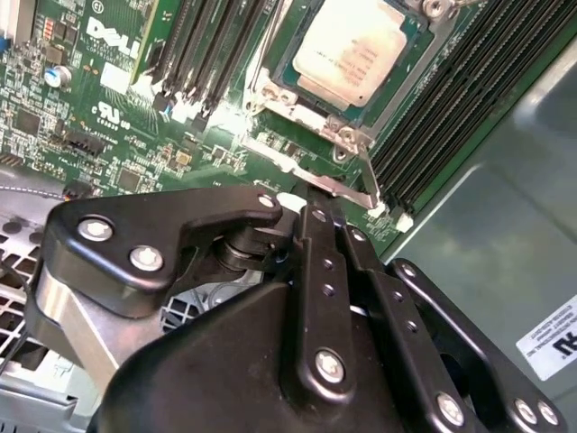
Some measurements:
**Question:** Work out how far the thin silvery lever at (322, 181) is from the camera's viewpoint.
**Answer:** About 15.5 centimetres.

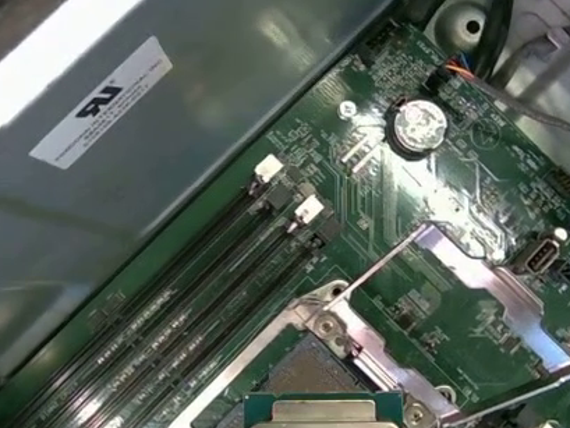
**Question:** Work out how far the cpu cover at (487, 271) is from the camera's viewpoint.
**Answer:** About 15.3 centimetres.

